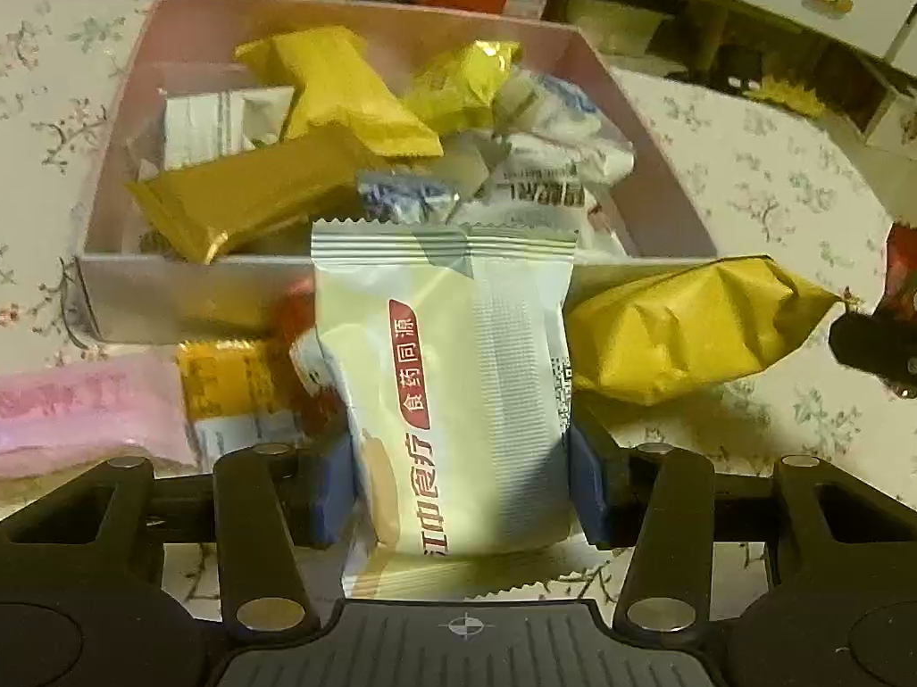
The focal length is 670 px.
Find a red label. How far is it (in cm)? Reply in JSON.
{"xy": [409, 366], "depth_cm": 13.8}
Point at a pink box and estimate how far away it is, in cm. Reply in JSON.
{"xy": [218, 291], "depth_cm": 21.3}
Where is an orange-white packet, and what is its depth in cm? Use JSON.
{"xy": [236, 384], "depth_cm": 21.4}
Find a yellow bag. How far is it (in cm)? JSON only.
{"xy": [682, 331], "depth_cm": 21.4}
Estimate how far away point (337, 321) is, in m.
0.14
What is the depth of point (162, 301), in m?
0.21
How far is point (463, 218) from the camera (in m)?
0.27
